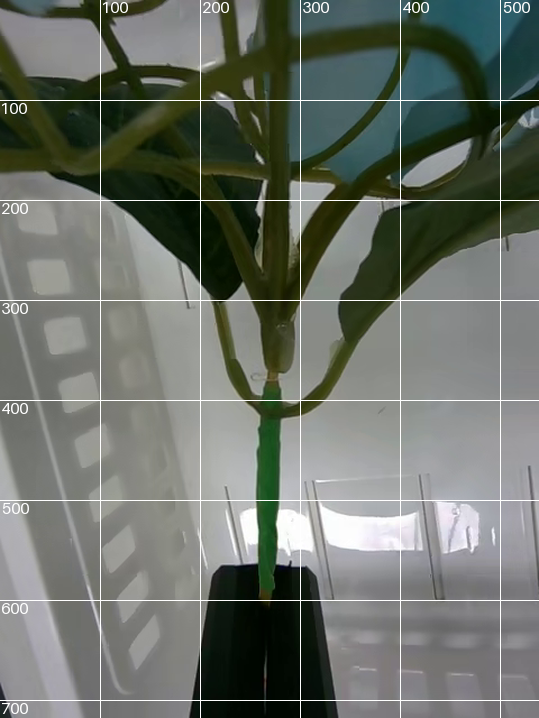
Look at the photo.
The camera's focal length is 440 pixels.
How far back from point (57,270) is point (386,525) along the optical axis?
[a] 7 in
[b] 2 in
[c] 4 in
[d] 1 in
[b]
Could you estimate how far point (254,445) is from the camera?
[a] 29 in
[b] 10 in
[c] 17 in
[b]
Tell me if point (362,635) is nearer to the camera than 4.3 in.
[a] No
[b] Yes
[a]
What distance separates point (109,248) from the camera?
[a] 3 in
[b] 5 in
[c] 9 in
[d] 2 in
[c]
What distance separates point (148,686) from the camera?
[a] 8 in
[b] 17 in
[a]
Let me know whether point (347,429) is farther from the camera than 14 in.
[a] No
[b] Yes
[a]
